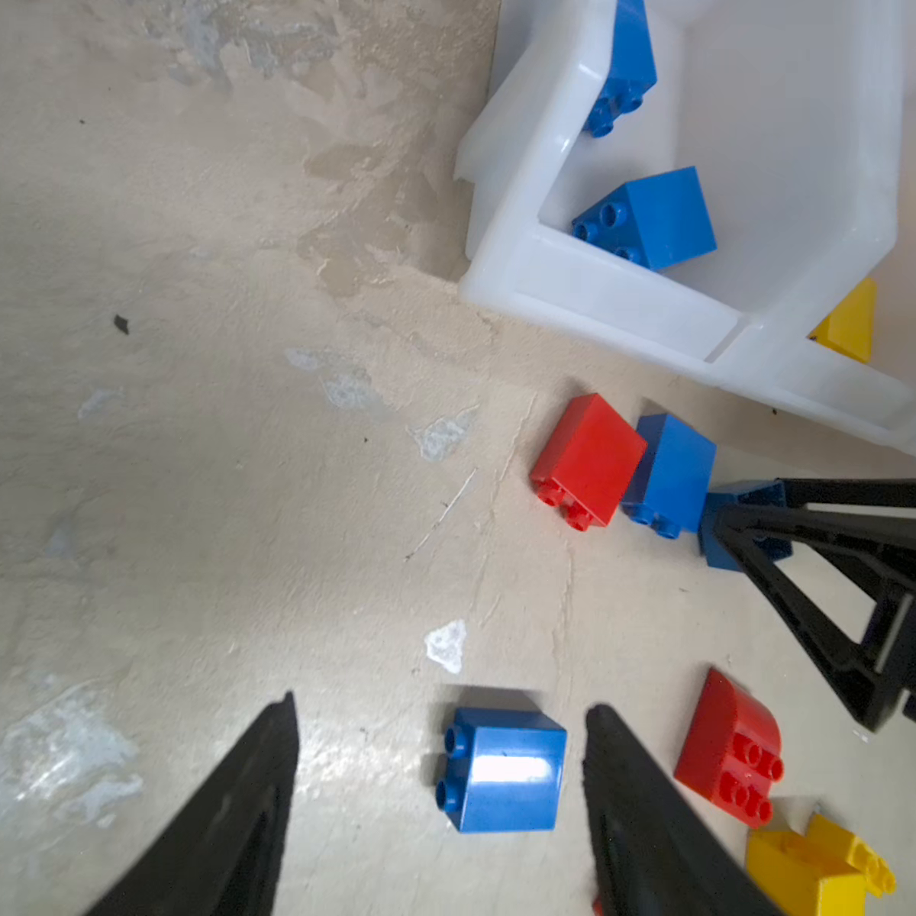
side-to-side offset of the blue lego located at (505, 749) from fingertips
(in centimeters) Roughly is fine.

My estimate is 2 centimeters right.

How far away from the viewer does the small blue brick located at (663, 501) sit? (in centimeters) Roughly is fine.

Depth: 21 centimeters.

How much distance separates the camera from the blue lego located at (505, 749)? (in centimeters) Roughly is fine.

That's 18 centimeters.

how far do I still have to push forward to be even with the yellow lego located at (846, 332)
(in centimeters) Roughly is fine.

Estimated 17 centimeters.

Am I to the right of the yellow lego located at (846, 332), meaning I should slide left?

Nope.

